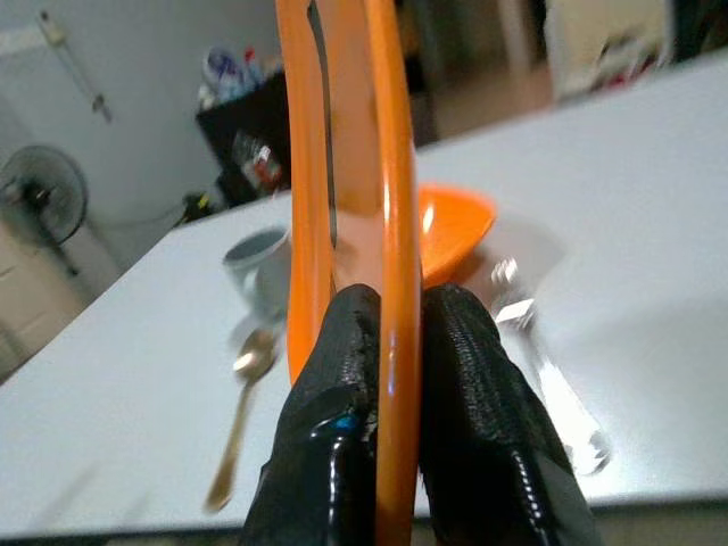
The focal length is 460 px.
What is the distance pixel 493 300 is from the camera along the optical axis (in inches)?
15.41

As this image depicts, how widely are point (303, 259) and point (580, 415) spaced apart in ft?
0.611

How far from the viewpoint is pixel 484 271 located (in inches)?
17.04

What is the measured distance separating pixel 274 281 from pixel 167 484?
0.635 ft

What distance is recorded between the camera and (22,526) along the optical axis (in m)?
0.390

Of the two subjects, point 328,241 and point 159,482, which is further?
point 159,482

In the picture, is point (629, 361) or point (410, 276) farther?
point (629, 361)

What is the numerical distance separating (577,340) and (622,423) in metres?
0.074

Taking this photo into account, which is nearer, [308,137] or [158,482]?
[308,137]

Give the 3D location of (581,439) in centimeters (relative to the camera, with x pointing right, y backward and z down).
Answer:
(12.2, -25.6, 9.5)

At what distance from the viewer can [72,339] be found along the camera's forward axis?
2.422 ft

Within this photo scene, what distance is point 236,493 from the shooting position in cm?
31.0

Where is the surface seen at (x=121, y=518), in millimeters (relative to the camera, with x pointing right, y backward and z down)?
(-182, -342, 186)

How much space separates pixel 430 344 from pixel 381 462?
0.019 m

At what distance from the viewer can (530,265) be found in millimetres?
414

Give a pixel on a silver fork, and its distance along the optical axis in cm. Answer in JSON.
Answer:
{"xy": [545, 375], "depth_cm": 30.4}

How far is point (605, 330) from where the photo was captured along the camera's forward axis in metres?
0.317

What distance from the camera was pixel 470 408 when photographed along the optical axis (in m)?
0.061
